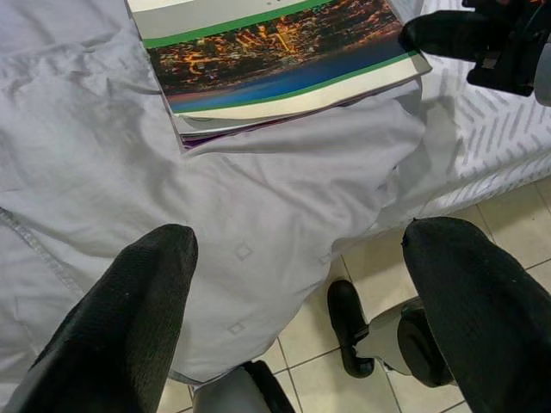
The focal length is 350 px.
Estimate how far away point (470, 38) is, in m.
0.238
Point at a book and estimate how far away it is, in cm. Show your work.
Location: (242, 64)
Edges: (155, 70), (428, 70)
Span in the image = 428 − 155 = 273 px
Actual span ≈ 21.3 cm
Distance from the camera = focal length × actual span ÷ span in the image = 350 × 21.3 ÷ 273 = 27.3 cm
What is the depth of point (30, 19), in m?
0.272
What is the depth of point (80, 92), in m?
0.217
